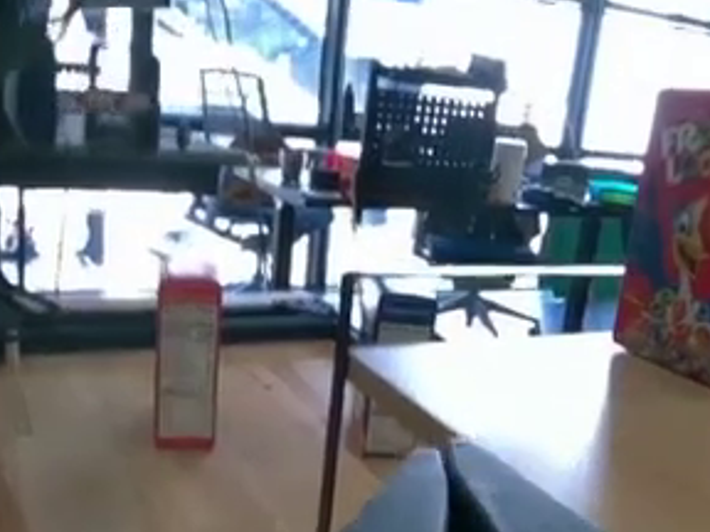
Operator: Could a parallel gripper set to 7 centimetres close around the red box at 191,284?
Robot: Yes.
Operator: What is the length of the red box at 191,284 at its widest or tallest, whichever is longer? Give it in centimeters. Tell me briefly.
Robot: 13.1 centimetres or so.
